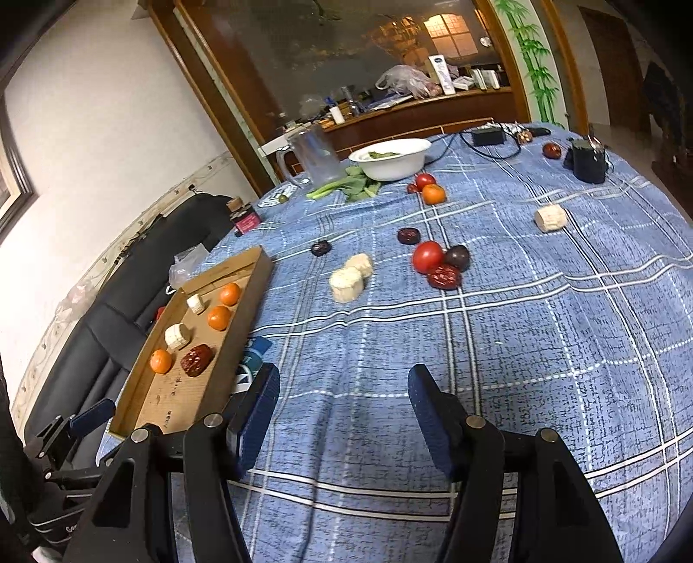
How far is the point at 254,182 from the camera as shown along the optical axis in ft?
4.822

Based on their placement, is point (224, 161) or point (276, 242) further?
point (224, 161)

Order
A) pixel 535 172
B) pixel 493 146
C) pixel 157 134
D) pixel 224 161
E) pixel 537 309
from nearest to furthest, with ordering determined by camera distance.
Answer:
pixel 537 309 → pixel 535 172 → pixel 493 146 → pixel 157 134 → pixel 224 161

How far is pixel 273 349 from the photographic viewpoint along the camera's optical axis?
258mm

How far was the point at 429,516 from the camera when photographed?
4.13 inches

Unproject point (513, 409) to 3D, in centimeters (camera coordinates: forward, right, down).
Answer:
(12.8, 10.4, 6.8)

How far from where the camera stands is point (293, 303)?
0.997ft

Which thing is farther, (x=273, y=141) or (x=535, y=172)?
(x=273, y=141)

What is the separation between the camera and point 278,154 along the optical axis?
0.492 meters

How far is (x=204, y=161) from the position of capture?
54.88 inches

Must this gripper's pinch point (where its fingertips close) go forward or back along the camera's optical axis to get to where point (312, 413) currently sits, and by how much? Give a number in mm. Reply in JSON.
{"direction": "forward", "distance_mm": 57}

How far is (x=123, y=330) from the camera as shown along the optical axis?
0.869 m

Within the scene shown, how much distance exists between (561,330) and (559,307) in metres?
0.022

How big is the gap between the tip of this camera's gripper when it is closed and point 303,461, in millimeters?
82

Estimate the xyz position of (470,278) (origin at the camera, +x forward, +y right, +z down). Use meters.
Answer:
(0.219, 0.115, -0.019)

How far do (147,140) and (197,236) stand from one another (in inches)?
29.92

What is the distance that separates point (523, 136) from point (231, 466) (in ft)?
2.092

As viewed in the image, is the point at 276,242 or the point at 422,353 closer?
the point at 422,353

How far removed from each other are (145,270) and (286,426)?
1228mm

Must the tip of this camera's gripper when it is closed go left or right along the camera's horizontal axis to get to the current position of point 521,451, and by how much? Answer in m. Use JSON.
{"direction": "right", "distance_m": 0.055}

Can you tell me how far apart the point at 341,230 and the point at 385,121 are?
29.40 inches

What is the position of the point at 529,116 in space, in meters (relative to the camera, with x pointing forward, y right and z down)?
(0.595, 0.660, -0.645)

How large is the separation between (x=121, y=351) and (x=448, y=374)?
1.242 meters

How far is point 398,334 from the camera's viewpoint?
21.2 centimetres

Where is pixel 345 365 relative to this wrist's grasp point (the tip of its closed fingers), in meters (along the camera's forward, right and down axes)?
(0.080, 0.001, 0.017)

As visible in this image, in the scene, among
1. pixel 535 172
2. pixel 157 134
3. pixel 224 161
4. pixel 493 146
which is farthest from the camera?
pixel 224 161

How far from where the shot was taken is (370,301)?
0.250 metres
